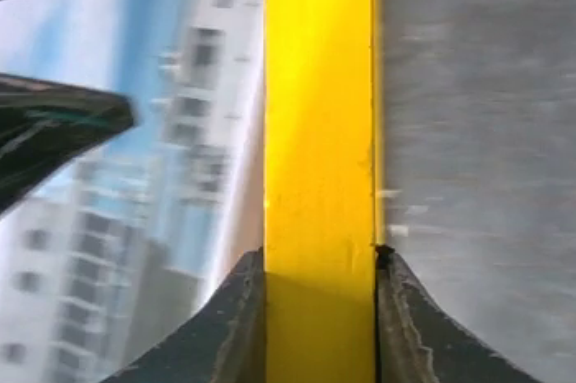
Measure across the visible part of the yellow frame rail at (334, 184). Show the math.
Physical span ≈ 1.9 cm
Opposite edges: (265, 184), (376, 184)
Span in pixels = 376 - 265 = 111 px
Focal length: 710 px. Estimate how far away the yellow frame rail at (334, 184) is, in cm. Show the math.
Distance from the camera = focal length × physical span / span in pixels = 710 × 1.9 / 111 = 12.2 cm
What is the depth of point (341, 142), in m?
0.126
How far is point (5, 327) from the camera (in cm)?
58.1
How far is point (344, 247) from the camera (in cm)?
12.5
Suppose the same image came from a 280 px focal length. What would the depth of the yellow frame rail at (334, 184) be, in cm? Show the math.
Distance from the camera = focal length × physical span / span in pixels = 280 × 1.9 / 111 = 4.8 cm
